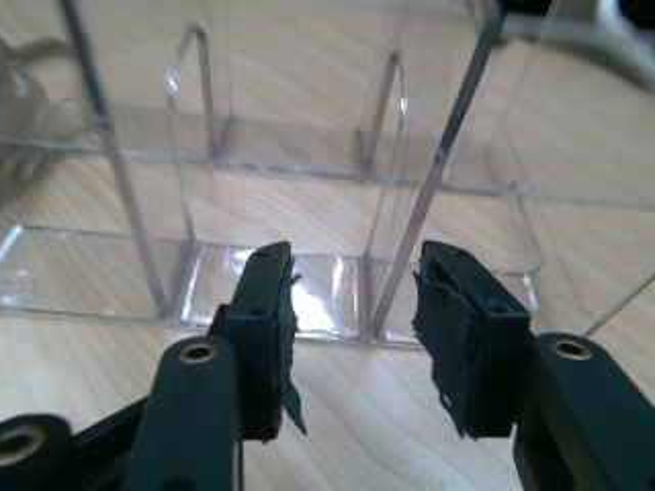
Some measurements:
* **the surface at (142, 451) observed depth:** 2.0 inches.
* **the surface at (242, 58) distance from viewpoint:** 12.5 inches.
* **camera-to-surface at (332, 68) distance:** 12.7 inches.
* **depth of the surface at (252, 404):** 2.9 inches.
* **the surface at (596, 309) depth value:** 7.9 inches.
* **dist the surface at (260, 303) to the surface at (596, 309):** 7.2 inches.
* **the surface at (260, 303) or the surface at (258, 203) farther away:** The surface at (258, 203).
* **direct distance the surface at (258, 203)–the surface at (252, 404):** 6.1 inches.
